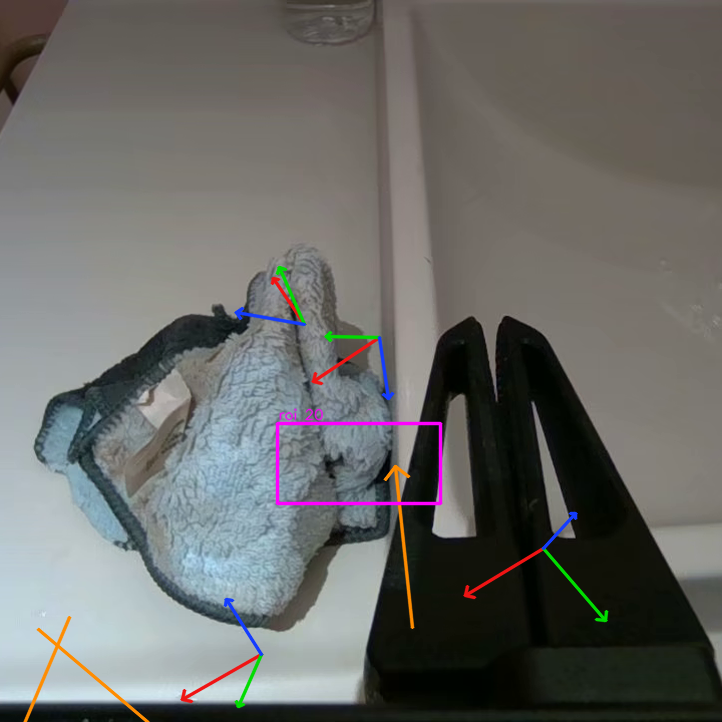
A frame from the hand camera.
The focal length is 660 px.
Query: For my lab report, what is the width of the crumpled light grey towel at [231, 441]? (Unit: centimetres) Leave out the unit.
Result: 11.4
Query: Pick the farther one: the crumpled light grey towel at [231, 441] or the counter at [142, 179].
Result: counter
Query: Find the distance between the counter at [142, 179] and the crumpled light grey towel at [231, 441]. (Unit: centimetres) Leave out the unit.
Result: 25.5
